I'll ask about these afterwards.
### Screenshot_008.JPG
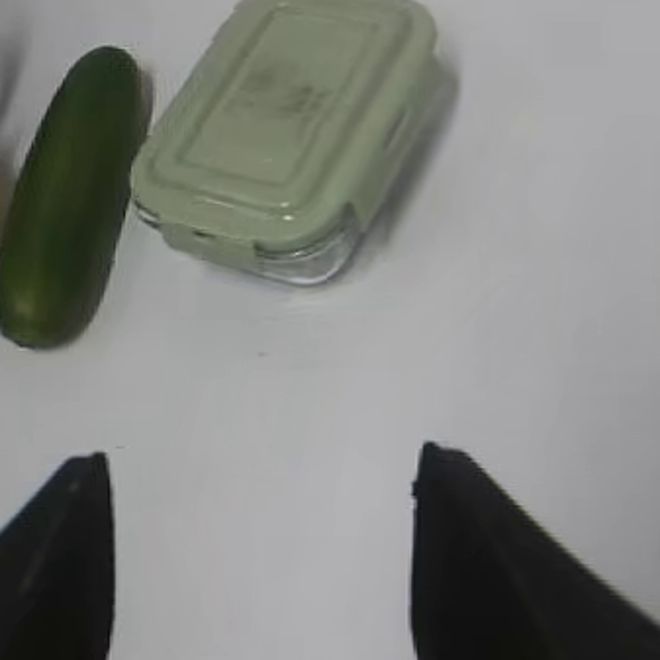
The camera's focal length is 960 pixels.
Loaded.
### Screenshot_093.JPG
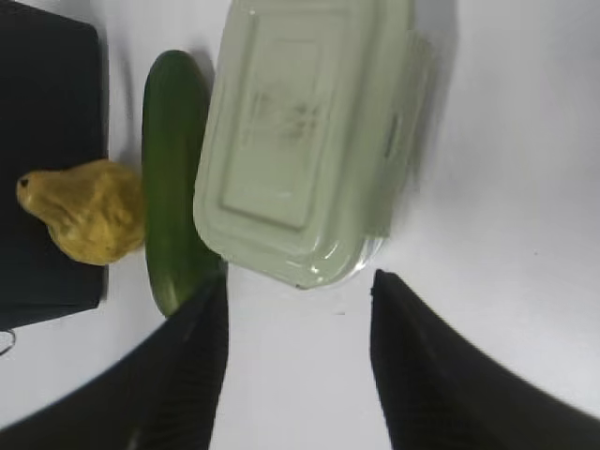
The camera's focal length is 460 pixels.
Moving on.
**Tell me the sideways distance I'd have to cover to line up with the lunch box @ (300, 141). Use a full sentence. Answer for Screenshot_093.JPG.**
The left/right gap between the gripper fingers and the lunch box @ (300, 141) measures 0.3 cm to the right.

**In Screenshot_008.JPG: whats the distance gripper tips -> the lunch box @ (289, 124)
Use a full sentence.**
The separation between the fingertips and the lunch box @ (289, 124) measures 29.7 cm.

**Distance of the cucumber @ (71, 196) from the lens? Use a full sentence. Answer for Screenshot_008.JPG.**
The range from the camera to the cucumber @ (71, 196) is 44.3 cm.

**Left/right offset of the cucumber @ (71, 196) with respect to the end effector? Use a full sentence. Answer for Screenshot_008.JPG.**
The sideways correction needed to align the end effector with the cucumber @ (71, 196) is 8.1 cm to the left.

